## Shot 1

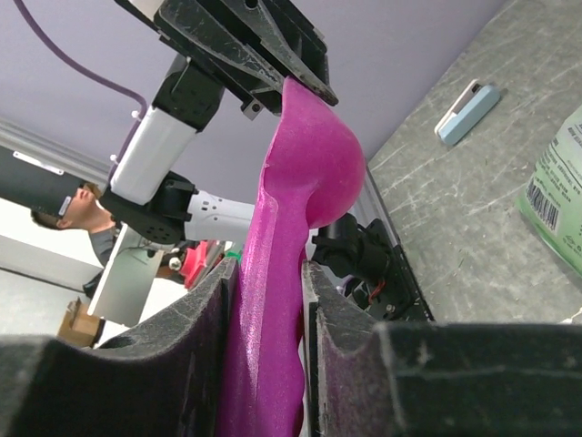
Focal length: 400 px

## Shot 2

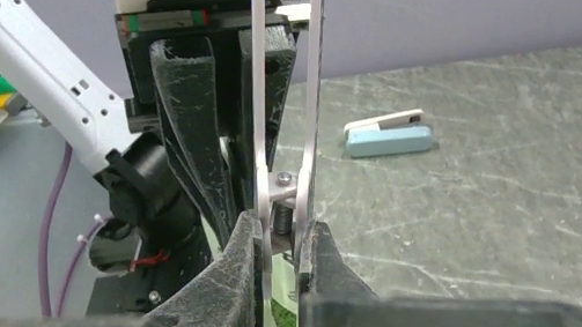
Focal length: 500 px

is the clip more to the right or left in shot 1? right
